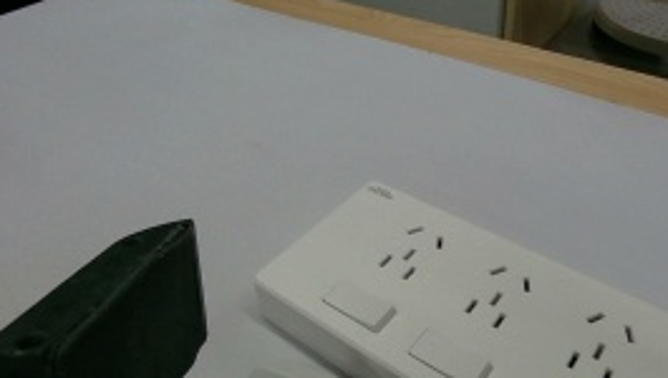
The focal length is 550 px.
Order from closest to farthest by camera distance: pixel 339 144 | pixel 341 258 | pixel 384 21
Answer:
pixel 341 258
pixel 339 144
pixel 384 21

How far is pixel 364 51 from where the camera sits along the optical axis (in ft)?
1.507

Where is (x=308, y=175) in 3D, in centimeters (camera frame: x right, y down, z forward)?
(-1.4, -0.8, 33.5)

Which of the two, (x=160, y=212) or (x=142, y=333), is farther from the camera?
(x=160, y=212)

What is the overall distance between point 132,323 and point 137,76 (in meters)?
0.417

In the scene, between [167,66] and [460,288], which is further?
[167,66]

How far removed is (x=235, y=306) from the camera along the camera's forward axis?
0.861 feet

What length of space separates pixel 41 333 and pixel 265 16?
1.647 ft

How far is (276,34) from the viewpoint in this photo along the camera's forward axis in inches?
19.71

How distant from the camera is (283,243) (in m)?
0.292

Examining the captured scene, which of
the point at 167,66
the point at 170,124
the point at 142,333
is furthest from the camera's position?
the point at 167,66

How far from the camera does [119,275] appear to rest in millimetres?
77

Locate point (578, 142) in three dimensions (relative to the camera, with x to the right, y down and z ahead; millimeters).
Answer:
(156, -30, 334)

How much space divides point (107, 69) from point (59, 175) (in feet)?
0.475

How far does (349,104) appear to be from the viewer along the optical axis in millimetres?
395

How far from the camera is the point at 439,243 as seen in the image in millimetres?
245

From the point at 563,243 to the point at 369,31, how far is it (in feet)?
1.058

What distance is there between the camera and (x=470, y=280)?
22.5cm

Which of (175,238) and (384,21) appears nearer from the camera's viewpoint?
(175,238)

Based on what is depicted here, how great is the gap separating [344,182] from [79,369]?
0.264m

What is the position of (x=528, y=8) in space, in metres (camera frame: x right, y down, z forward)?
(0.541, -0.503, 1.481)

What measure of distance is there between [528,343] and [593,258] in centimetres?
8.6

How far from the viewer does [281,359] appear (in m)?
0.236
